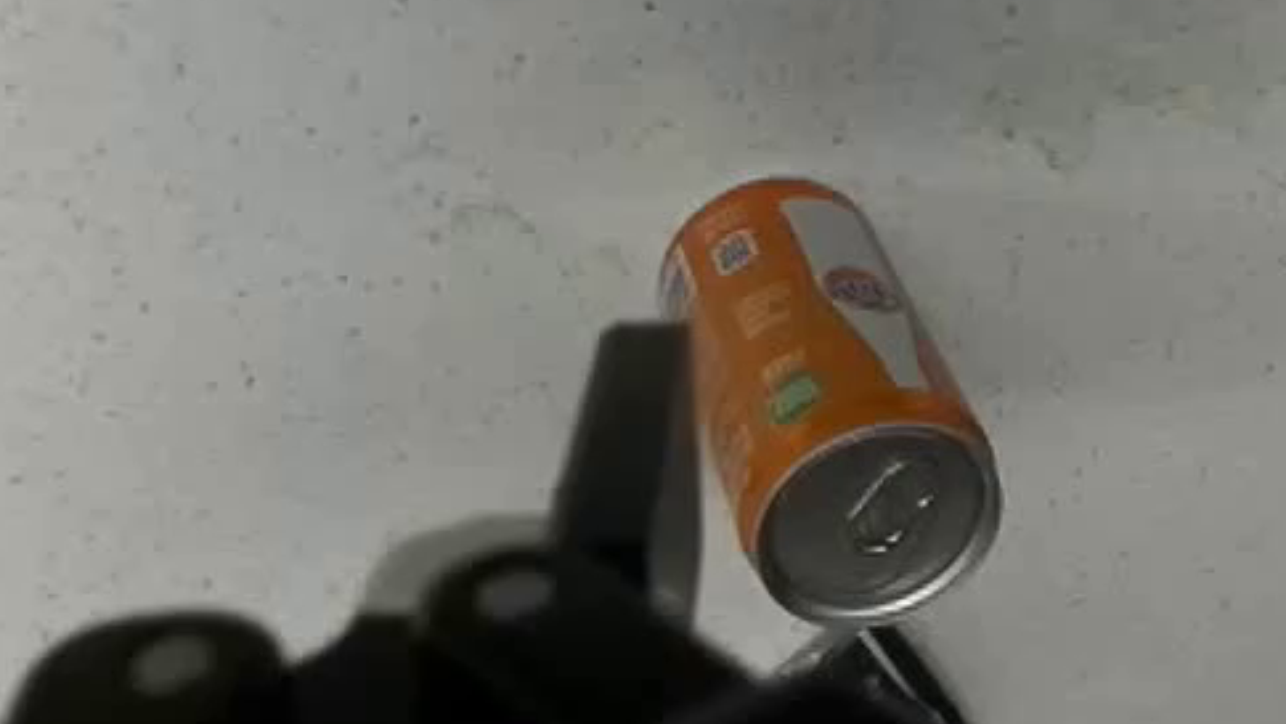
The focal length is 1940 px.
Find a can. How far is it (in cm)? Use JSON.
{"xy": [825, 399], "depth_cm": 39.8}
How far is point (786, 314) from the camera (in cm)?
42.4
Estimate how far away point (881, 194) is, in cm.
48.7
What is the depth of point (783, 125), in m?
0.469
